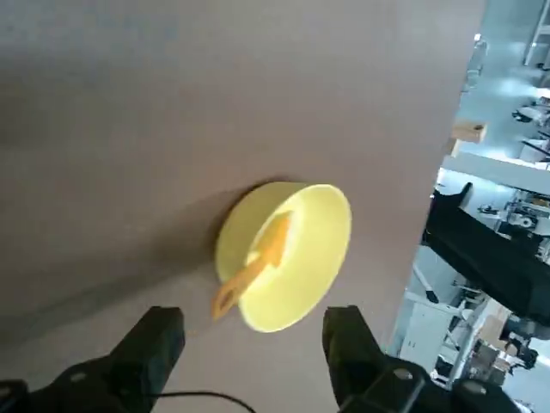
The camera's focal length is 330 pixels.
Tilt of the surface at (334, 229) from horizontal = 69 deg
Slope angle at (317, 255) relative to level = 69 deg
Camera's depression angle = 40 deg
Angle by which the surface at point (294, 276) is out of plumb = 23 deg
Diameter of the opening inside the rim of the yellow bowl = 11.2 cm
